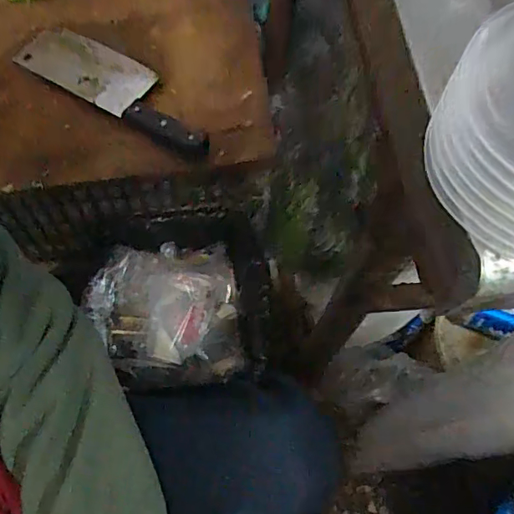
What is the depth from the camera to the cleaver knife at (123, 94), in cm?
60.4
